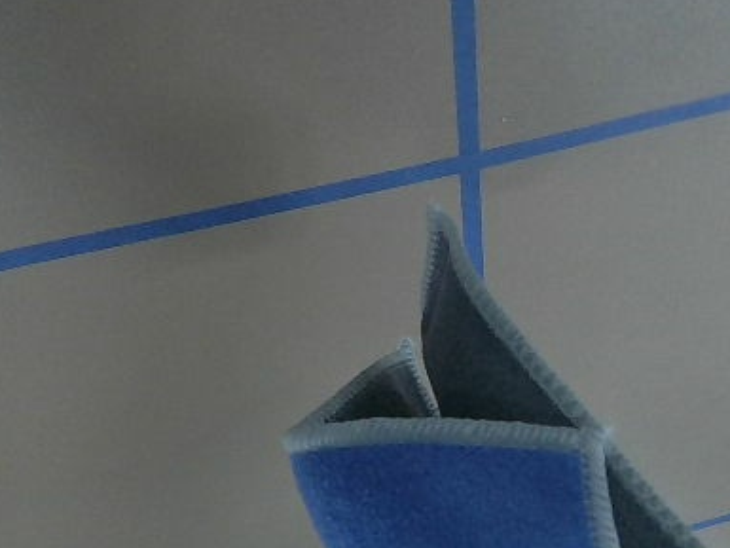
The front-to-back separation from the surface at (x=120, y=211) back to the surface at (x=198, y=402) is 8 cm.
